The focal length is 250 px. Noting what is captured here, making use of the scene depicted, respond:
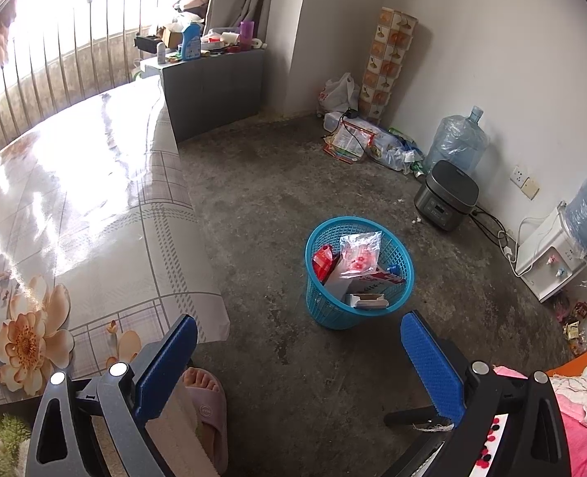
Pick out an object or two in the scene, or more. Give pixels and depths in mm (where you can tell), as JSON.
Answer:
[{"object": "round blue plastic mesh basket", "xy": [358, 275]}, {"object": "red wrapper", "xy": [323, 262], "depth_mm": 493}, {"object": "bare grey concrete floor", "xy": [284, 188], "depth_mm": 970}]

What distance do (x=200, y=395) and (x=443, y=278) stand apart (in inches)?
33.64

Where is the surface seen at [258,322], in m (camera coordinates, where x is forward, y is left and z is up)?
(0.637, 0.094, -0.221)

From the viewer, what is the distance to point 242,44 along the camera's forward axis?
0.974 metres

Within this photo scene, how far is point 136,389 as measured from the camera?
57 mm

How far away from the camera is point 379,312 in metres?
0.464

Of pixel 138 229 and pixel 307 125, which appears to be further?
pixel 307 125

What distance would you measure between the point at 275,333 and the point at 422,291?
1.647ft

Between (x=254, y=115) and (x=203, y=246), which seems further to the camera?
(x=254, y=115)

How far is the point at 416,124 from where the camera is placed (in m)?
1.301

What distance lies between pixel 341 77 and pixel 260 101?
0.517m

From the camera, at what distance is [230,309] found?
64.8cm

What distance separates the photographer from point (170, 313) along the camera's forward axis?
0.153 metres

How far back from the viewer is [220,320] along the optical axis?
184 millimetres

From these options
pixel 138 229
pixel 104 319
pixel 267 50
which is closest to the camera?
pixel 104 319

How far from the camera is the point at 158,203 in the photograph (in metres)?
0.217

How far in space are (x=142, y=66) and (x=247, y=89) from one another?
0.598 meters

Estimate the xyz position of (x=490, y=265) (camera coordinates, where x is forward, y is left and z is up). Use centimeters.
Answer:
(88.8, -89.2, -11.5)
